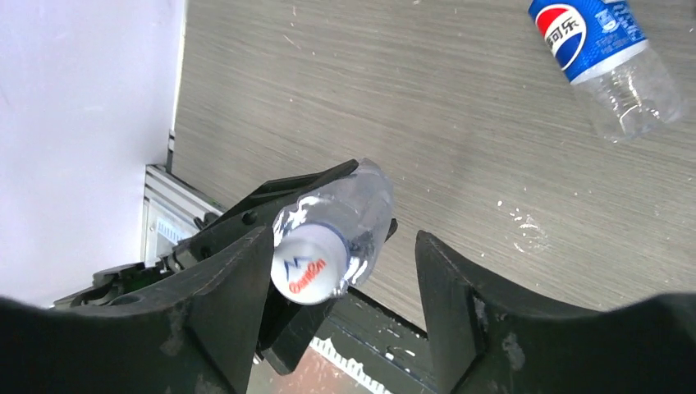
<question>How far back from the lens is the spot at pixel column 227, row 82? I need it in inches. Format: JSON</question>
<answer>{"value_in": 22.6}</answer>
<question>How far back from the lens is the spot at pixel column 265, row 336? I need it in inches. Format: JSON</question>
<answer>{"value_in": 8.6}</answer>
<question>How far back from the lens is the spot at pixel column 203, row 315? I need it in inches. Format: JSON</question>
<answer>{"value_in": 3.3}</answer>
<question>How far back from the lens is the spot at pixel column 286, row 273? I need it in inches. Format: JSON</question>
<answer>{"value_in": 5.9}</answer>
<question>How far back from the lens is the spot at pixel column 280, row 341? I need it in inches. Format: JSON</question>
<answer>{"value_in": 8.0}</answer>
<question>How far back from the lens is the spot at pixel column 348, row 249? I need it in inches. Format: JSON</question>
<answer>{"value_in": 6.1}</answer>
